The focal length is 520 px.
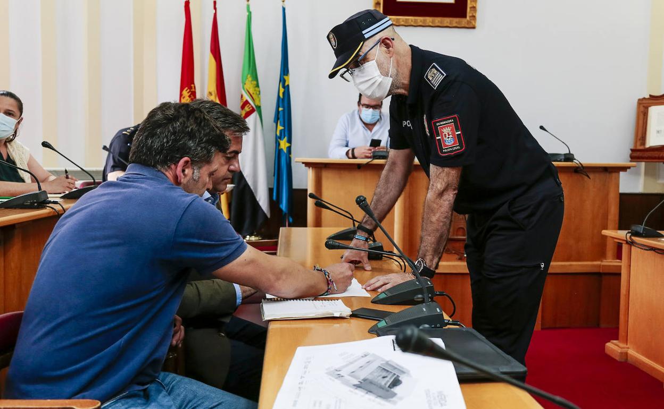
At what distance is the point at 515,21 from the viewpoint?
477 cm

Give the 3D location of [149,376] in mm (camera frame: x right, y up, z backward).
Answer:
(-386, -363, -1107)

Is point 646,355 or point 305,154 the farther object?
point 305,154

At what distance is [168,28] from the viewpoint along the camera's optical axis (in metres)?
4.60

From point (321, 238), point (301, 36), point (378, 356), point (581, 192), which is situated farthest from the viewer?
point (301, 36)

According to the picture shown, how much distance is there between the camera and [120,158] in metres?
3.01

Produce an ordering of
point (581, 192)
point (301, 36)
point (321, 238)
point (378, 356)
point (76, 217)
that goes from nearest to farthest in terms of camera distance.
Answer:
point (378, 356)
point (76, 217)
point (321, 238)
point (581, 192)
point (301, 36)

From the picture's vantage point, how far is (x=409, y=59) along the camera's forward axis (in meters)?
1.64

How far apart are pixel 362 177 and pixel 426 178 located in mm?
393

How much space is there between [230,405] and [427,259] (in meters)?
0.66

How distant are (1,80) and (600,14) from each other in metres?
5.31

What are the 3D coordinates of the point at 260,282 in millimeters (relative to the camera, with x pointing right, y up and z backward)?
(-162, -176, -1186)

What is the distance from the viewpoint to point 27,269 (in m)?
2.12

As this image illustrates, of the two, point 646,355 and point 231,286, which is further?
point 646,355

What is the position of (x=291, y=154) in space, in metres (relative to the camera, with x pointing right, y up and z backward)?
(-0.36, 0.45, -4.77)

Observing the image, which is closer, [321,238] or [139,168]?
[139,168]

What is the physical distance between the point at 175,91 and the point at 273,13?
3.62ft

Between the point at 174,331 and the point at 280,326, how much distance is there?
51cm

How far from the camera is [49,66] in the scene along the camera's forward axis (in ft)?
14.7

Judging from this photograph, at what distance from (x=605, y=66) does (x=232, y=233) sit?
4825 millimetres

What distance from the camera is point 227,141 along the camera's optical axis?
1.31m

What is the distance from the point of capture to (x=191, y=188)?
1274 mm

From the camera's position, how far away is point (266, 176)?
4.57 metres
